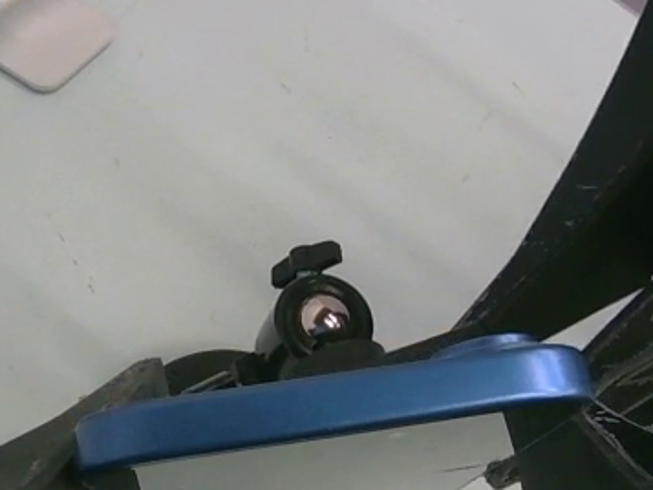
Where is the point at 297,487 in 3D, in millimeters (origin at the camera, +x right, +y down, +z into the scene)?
(-5, 41, 120)

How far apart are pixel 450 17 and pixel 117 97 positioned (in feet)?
0.848

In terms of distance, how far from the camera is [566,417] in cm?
10.6

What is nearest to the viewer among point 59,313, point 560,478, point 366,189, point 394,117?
point 560,478

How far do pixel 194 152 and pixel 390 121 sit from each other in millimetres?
132

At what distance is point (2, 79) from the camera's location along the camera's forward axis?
0.404m

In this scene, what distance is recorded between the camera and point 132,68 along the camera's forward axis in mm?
432

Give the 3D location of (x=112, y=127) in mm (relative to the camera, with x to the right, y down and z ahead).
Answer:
(-120, -66, 409)

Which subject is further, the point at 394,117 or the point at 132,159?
the point at 394,117

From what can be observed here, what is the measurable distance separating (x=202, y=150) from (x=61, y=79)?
8.7 centimetres

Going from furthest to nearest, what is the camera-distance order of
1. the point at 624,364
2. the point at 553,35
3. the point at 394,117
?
the point at 553,35
the point at 394,117
the point at 624,364

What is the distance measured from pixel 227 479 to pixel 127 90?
35.4 cm

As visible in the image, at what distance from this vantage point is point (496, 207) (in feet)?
1.508

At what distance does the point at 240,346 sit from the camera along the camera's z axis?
1.198ft

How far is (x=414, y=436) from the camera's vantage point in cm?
9.6

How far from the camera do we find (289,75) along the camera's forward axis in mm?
465

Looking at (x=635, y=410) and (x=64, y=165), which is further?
(x=64, y=165)

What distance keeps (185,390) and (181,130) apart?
6.42 inches

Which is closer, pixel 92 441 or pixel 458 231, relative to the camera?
pixel 92 441

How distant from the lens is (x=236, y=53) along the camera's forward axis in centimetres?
46.1

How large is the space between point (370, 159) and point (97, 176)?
163mm

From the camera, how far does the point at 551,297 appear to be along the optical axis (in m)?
0.184

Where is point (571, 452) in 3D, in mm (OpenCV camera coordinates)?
(38, 32, 107)
